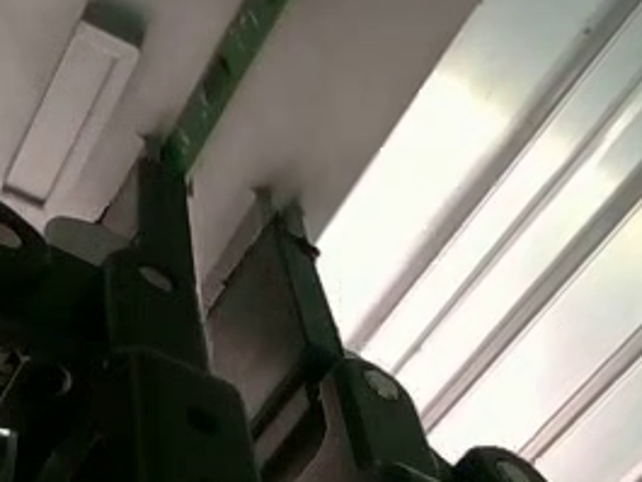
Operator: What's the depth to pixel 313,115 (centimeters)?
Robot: Approx. 27.0 cm
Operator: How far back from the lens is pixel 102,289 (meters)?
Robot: Approx. 0.112 m
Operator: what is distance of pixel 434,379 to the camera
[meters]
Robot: Approx. 0.329 m
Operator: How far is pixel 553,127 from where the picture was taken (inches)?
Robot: Approx. 11.4 in
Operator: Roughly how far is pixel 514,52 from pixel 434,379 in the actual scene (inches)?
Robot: Approx. 4.4 in
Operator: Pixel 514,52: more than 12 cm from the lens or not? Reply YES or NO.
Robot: YES
